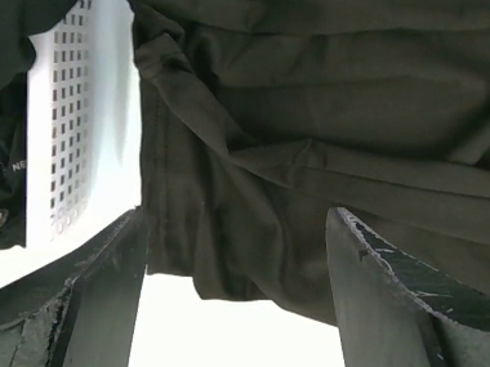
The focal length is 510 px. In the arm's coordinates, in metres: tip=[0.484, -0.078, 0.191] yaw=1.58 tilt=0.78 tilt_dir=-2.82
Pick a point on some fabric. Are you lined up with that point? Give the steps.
Fabric: at (448, 90)
Spot straight below the gripper: (316, 149)
Offset right in the picture ≈ 0.073 m
Offset up in the picture ≈ 0.035 m
Picture right, in the arm's axes = (cos(yaw), sin(yaw)) = (cos(1.58), sin(1.58)) = (-0.009, 1.000)
Picture up, in the arm's axes = (-sin(yaw), cos(yaw)) = (-1.000, -0.009)
Move = offset right × picture right + offset up × picture up = 0.073 × (-0.009, 1.000) + 0.035 × (-1.000, -0.009) = (-0.036, 0.073) m
Target = tip + move = (0.484, -0.078) + (-0.036, 0.073) = (0.448, -0.005) m
Length of the move = √((-0.036)² + 0.073²) = 0.081 m
Lined up (within 0.02 m)? 0.081 ≥ 0.02, so no
